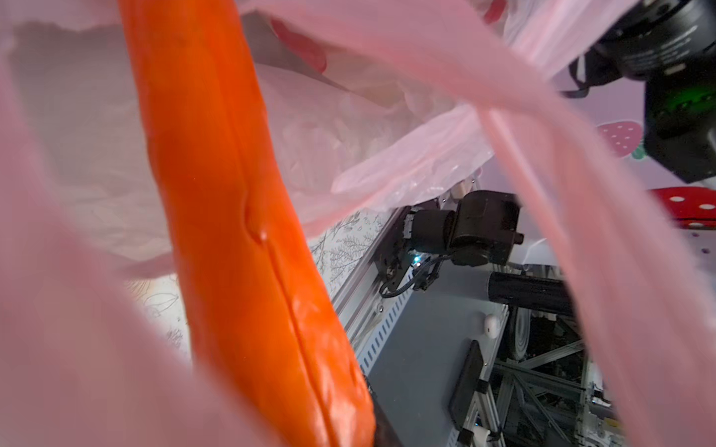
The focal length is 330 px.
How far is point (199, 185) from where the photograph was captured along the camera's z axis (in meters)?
0.065

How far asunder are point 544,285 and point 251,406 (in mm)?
871

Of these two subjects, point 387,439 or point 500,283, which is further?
point 500,283

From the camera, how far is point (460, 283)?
739 mm

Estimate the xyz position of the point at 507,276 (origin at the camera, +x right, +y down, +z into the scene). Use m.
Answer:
(0.343, 0.117, 0.872)

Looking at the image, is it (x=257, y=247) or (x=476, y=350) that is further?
(x=476, y=350)

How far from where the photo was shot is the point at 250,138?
0.072 metres

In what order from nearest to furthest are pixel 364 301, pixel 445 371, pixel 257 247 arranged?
pixel 257 247 → pixel 364 301 → pixel 445 371

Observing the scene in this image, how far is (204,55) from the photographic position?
6.9 centimetres

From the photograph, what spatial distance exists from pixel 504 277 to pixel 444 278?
271 mm

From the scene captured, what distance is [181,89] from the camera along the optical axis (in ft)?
0.217

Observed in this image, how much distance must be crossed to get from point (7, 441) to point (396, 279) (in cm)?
43.1

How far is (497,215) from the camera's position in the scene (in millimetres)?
448

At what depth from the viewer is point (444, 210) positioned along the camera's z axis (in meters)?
0.505

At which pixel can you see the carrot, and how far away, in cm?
[230,193], 6.7 cm

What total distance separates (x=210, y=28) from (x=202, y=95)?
0.016 meters

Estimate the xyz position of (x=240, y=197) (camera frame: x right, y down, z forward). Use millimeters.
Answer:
(-26, -5, 68)

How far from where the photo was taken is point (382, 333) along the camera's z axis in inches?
19.66
